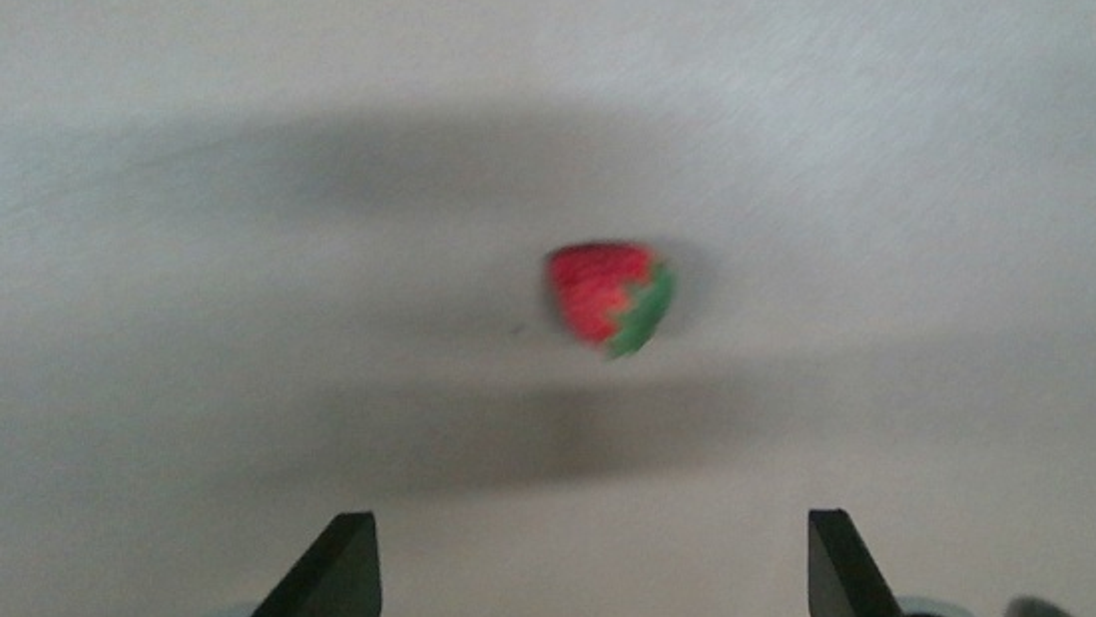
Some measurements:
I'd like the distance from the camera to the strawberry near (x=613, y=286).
210 millimetres
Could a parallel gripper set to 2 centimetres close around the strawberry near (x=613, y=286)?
no
